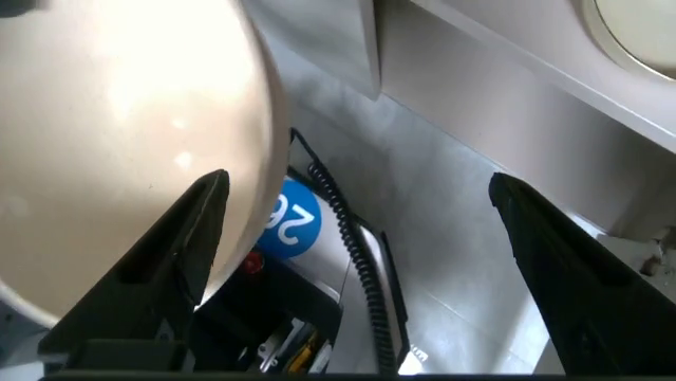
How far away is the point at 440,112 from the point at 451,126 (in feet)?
0.10

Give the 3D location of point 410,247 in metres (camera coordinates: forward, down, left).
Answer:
(0.645, 0.107, -0.139)

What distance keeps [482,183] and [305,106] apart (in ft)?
1.15

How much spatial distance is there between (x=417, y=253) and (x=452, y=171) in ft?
0.54

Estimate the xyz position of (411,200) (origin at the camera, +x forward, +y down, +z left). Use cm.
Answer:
(63.3, 2.0, -13.8)

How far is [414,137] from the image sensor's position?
616 millimetres

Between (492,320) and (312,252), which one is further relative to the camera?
(492,320)

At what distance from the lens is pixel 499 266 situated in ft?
2.02

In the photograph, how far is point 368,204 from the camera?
651 millimetres

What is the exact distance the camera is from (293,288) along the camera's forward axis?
0.45 metres

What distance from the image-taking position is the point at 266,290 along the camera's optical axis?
0.45 meters

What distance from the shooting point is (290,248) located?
0.44 m

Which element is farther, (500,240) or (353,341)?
(500,240)

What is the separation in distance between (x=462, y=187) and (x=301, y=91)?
0.34m

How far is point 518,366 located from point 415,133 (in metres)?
0.47

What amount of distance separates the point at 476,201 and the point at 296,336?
14.98 inches

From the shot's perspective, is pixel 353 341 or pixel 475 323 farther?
pixel 475 323

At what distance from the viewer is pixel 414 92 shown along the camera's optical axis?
60.3cm

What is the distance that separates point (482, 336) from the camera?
63.8 centimetres

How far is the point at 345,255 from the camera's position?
16.96 inches

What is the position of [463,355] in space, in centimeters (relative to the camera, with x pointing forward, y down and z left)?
(65.4, 31.6, -24.3)
